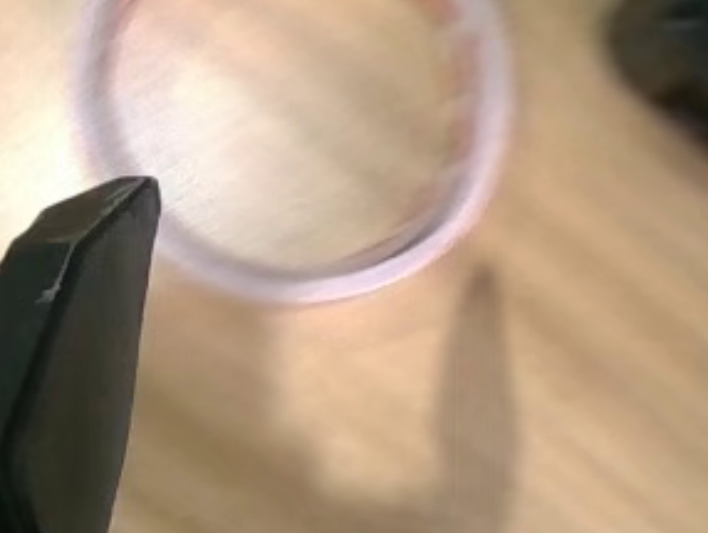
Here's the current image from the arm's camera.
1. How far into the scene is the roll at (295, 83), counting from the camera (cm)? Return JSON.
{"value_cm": 20.0}
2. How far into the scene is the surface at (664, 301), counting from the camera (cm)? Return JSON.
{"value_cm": 21.9}
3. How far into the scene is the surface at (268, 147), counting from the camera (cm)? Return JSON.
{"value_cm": 19.8}
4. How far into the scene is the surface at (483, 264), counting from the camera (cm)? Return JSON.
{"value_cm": 20.9}
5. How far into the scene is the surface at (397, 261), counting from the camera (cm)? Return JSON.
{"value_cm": 20.2}
